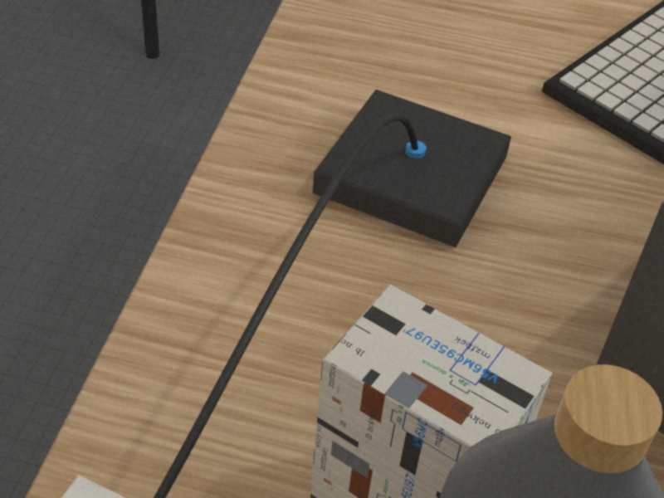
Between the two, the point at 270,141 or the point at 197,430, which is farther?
the point at 270,141

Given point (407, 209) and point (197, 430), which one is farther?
point (407, 209)

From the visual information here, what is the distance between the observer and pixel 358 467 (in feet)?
1.86

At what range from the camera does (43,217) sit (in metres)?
1.77

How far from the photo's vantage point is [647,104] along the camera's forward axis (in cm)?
90.4

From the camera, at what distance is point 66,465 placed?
2.134ft

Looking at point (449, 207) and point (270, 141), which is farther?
point (270, 141)

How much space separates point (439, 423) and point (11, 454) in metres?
1.10

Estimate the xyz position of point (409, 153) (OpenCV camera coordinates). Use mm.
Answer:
(61, -74, 823)

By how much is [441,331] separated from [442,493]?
0.523 ft

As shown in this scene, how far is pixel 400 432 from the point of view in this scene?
521 millimetres

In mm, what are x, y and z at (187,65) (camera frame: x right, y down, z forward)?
(-285, -363, 2076)

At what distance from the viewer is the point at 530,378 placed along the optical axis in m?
0.52

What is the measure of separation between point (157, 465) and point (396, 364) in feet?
0.68

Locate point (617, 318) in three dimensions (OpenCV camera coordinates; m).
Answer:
(0.182, 0.044, 0.670)

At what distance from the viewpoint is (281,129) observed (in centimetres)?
87.8

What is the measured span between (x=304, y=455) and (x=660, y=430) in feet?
0.77

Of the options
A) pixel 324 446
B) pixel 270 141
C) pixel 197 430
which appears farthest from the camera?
pixel 270 141

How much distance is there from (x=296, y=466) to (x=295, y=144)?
0.30 metres

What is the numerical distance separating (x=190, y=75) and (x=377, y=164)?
130.5 cm

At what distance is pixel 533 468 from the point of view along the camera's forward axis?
345 millimetres

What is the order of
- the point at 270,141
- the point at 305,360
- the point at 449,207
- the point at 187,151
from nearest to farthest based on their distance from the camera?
the point at 305,360
the point at 449,207
the point at 270,141
the point at 187,151

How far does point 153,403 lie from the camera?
68.5cm
